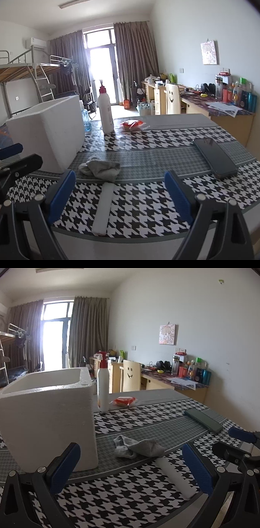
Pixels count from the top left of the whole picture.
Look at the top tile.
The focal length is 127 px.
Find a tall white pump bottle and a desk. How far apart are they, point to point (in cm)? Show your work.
Tall white pump bottle: pixel (105, 111), depth: about 42.3 cm
Desk: pixel (211, 132), depth: about 37.6 cm
Difference across the image: about 39.6 cm
Depth difference = 42.3 - 37.6 = 4.7 cm
Straight-line distance = sqrt(difference across the image^2 + depth difference^2) = sqrt(39.6^2 + 4.7^2) = 39.9 cm
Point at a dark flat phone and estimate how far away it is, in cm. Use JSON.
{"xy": [215, 158], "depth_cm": 23.9}
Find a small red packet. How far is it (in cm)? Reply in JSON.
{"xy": [131, 124], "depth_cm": 45.8}
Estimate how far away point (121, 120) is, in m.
0.571
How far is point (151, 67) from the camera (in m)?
3.251
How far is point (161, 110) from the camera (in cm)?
182.8
